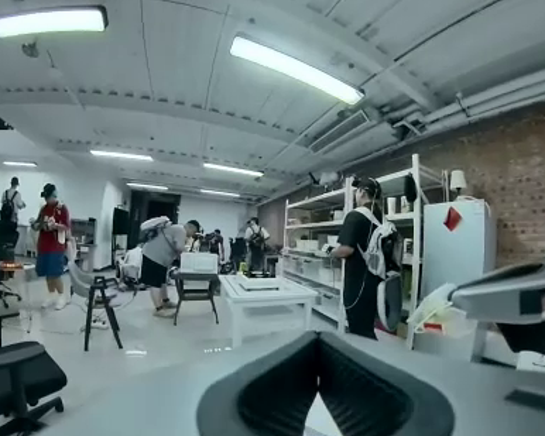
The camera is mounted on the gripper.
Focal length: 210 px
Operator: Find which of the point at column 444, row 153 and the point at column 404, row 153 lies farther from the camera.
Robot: the point at column 404, row 153
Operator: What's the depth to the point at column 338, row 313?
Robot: 2.51 meters
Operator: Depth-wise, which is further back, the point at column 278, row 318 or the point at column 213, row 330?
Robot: the point at column 213, row 330
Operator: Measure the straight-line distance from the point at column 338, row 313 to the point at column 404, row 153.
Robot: 2.33 meters
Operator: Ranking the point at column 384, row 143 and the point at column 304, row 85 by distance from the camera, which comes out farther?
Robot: the point at column 384, row 143
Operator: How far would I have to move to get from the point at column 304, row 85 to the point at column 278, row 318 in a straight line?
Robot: 2.35 meters
